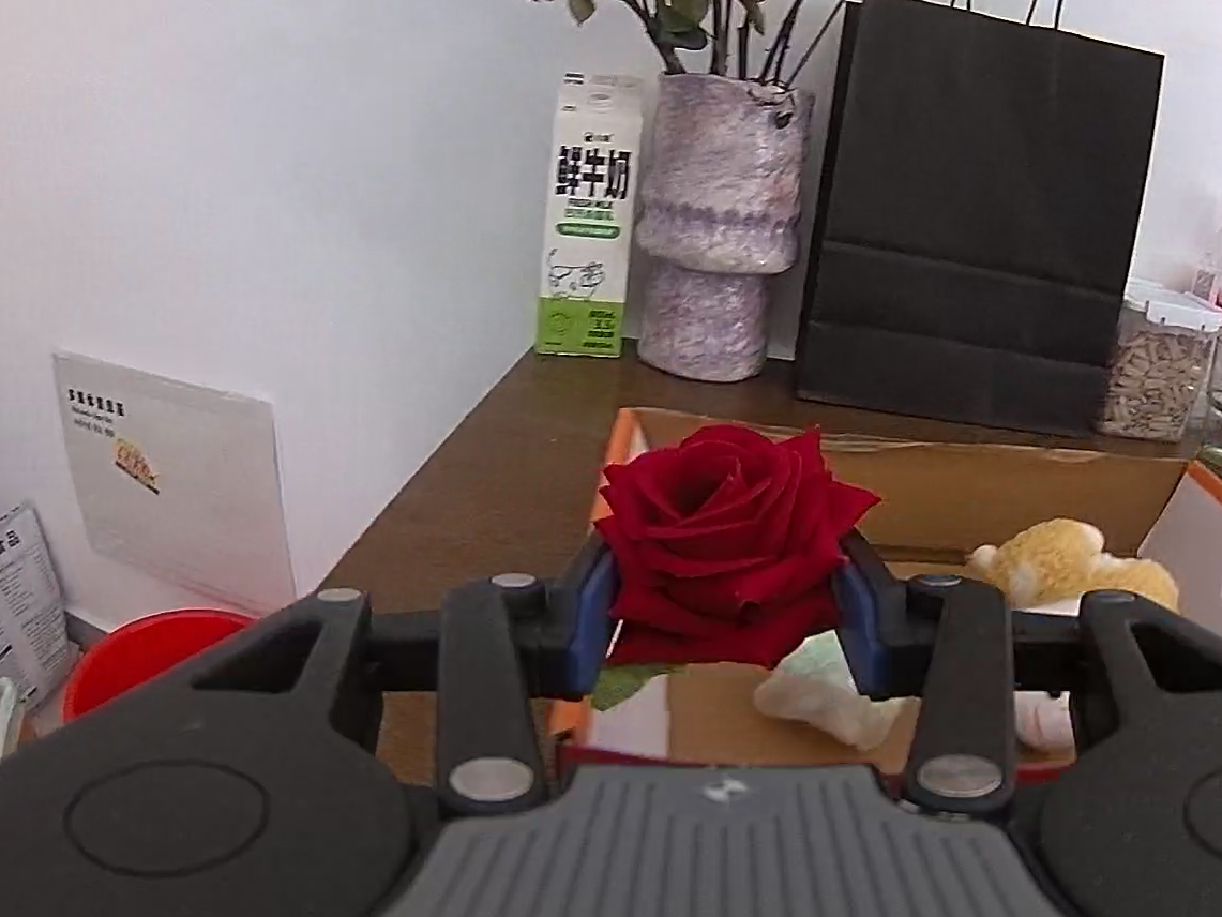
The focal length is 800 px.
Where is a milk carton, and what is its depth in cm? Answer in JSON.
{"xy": [594, 151], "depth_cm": 61.6}
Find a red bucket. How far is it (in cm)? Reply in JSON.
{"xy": [142, 649], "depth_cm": 78.6}
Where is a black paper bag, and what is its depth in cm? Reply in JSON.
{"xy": [987, 151], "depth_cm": 58.4}
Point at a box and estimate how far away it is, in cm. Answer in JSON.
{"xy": [951, 499], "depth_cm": 41.2}
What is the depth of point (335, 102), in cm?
71.1
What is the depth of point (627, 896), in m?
0.046
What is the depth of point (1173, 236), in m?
0.686
